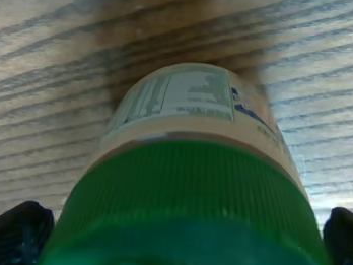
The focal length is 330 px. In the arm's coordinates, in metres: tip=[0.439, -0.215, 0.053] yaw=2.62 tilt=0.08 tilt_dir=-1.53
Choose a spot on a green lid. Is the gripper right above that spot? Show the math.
Green lid: pixel (185, 196)
Spot straight below the gripper: (189, 135)
Gap right in the image ≈ 0.002 m
Gap up in the image ≈ 0.028 m, ignoring height (the point only appears below the landing spot because of the viewpoint)
Image right, in the arm's axes = (cos(yaw), sin(yaw)) = (cos(2.62), sin(2.62)) = (-0.867, 0.498)
Image up, in the arm's axes = (-sin(yaw), cos(yaw)) = (-0.498, -0.867)
Move = gap right × image right + gap up × image up = 0.002 × (-0.867, 0.498) + 0.028 × (-0.498, -0.867) = (-0.016, -0.023) m
New position = tip + move = (0.439, -0.215) + (-0.016, -0.023) = (0.423, -0.238) m
Distance to move = √((-0.016)² + (-0.023)²) = 0.028 m
Lined up (within 0.02 m)? 0.028 ≥ 0.02, so no
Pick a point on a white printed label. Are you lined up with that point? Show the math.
White printed label: pixel (183, 97)
Spot straight below the gripper: (189, 135)
Gap right in the image ≈ -0.001 m
Gap up in the image ≈ 0.033 m
Image right, in the arm's axes = (cos(yaw), sin(yaw)) = (cos(2.62), sin(2.62)) = (-0.867, 0.498)
Image up, in the arm's axes = (-sin(yaw), cos(yaw)) = (-0.498, -0.867)
Move = gap right × image right + gap up × image up = -0.001 × (-0.867, 0.498) + 0.033 × (-0.498, -0.867) = (-0.016, -0.029) m
New position = tip + move = (0.439, -0.215) + (-0.016, -0.029) = (0.423, -0.244) m
Distance to move = √((-0.016)² + (-0.029)²) = 0.033 m
Lined up (within 0.02 m)? 0.033 ≥ 0.02, so no
